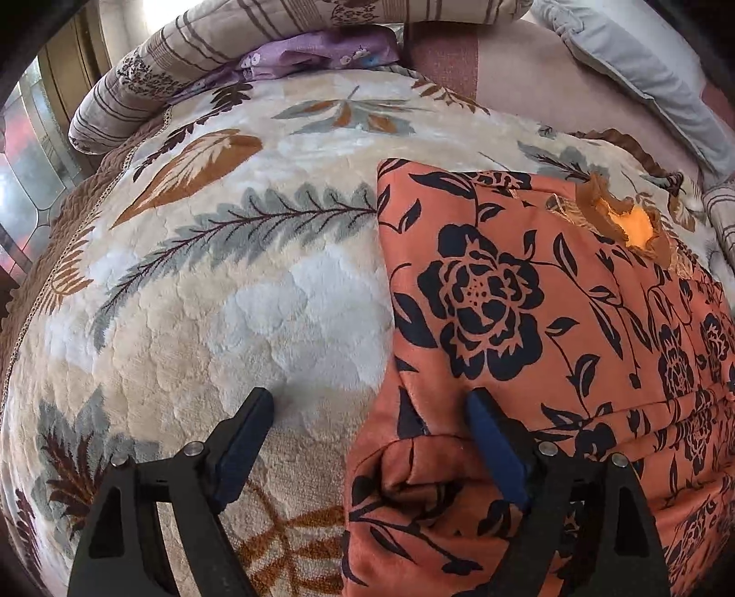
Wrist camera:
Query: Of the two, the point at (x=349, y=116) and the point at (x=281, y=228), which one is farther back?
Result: the point at (x=349, y=116)
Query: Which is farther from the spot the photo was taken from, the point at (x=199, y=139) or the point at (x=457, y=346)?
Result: the point at (x=199, y=139)
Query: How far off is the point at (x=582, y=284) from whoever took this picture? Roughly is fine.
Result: 130 millimetres
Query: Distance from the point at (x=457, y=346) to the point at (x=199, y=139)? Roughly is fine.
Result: 318 millimetres
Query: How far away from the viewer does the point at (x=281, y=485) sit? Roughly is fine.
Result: 97 millimetres
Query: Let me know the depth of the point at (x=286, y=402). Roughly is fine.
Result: 115 millimetres
